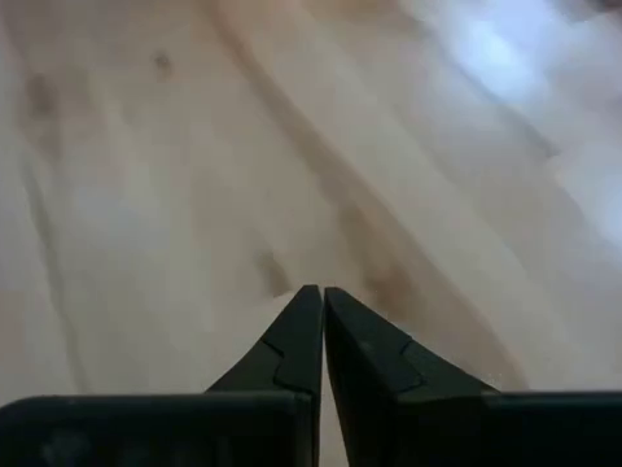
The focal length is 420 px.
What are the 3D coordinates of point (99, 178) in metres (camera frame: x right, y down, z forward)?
(-0.100, -0.026, 0.195)

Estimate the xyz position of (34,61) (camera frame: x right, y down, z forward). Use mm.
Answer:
(-158, -98, 233)

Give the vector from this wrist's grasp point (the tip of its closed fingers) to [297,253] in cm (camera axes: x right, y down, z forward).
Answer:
(-1.2, -1.0, 7.0)

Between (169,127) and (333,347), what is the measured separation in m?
0.16

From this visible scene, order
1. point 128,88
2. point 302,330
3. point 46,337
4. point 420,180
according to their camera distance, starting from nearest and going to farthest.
point 302,330 → point 46,337 → point 420,180 → point 128,88

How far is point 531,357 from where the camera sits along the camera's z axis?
0.16 m

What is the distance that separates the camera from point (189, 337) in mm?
160

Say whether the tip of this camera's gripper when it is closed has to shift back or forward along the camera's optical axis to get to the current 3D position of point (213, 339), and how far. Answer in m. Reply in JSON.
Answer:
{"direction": "forward", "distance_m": 0.051}

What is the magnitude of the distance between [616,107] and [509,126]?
6.1 cm

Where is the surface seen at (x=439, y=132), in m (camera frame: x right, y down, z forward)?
(0.064, -0.050, 0.214)

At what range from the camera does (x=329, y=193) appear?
0.638 feet

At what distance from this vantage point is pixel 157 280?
171 millimetres

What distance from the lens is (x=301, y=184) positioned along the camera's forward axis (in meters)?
0.20

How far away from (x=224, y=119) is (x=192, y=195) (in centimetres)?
4.8

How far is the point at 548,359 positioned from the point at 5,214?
0.23m

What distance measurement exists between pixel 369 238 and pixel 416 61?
11.8 cm

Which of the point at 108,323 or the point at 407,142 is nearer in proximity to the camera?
the point at 108,323

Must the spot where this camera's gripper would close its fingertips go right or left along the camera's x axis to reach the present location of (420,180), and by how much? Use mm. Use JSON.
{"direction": "right", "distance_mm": 45}

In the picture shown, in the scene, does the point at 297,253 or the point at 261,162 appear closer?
the point at 297,253

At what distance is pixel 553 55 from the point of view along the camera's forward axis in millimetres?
244

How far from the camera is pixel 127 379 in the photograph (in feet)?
0.50

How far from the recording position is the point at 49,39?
24.2cm

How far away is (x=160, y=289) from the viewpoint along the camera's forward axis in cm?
16.9

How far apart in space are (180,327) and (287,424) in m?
0.14

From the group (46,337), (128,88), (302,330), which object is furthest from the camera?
(128,88)

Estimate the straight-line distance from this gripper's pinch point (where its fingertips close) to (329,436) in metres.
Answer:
0.06

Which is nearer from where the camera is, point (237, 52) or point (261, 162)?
point (261, 162)
